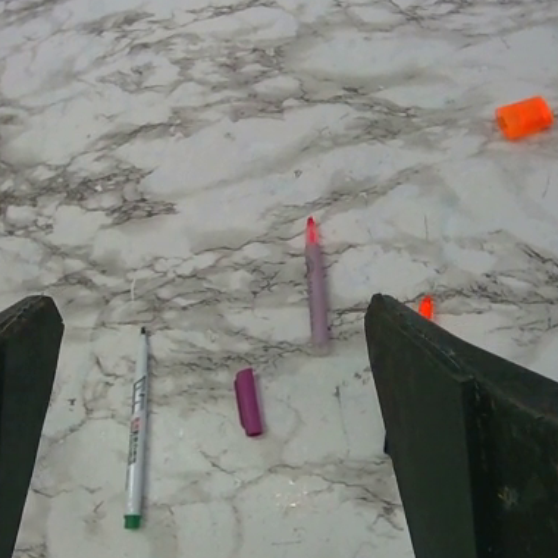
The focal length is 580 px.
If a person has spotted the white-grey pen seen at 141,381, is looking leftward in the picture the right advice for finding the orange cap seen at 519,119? no
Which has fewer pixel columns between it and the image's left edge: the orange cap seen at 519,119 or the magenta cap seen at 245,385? the magenta cap
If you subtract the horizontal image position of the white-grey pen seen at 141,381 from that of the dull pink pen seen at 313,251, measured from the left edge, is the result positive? yes
